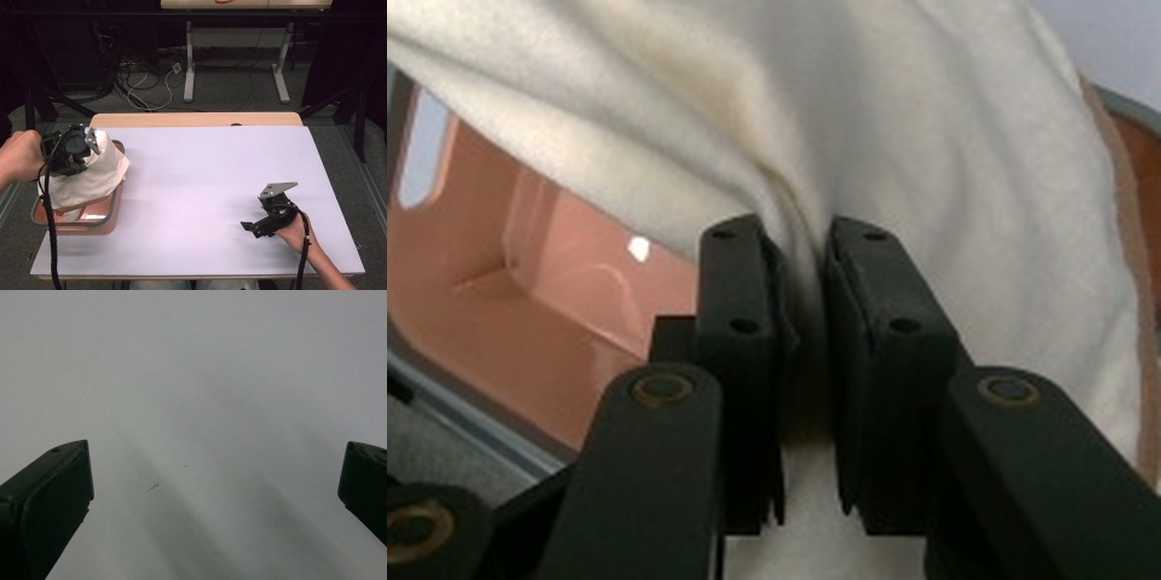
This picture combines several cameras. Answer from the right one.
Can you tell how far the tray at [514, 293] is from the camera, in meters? Depth: 0.362 meters.
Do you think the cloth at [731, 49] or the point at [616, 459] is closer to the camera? The point at [616, 459], I think.
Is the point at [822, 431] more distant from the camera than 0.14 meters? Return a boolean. False
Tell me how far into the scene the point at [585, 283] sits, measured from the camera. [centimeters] The camera is 35.9 centimeters from the point at [585, 283].
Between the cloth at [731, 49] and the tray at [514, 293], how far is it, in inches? They're about 11.0 inches apart.
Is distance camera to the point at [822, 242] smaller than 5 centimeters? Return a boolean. False
